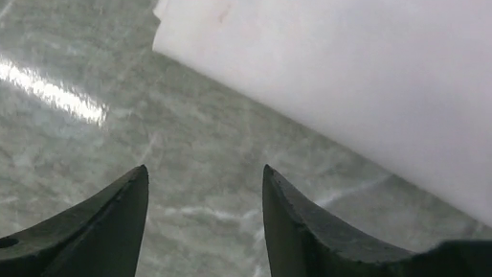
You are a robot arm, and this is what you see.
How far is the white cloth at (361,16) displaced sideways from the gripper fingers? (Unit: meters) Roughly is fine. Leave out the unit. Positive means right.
+0.08
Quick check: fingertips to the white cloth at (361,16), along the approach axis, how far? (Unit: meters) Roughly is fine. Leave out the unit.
0.08
